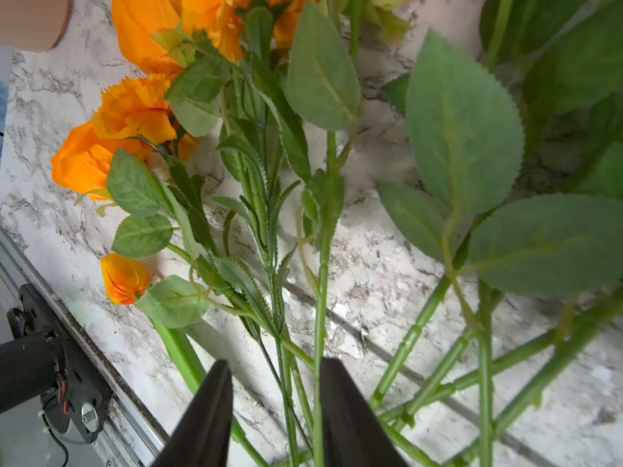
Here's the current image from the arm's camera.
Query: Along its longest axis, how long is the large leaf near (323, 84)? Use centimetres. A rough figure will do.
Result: 5 cm
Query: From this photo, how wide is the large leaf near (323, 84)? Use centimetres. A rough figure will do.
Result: 3 cm
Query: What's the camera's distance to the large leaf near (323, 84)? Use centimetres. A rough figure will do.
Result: 12 cm
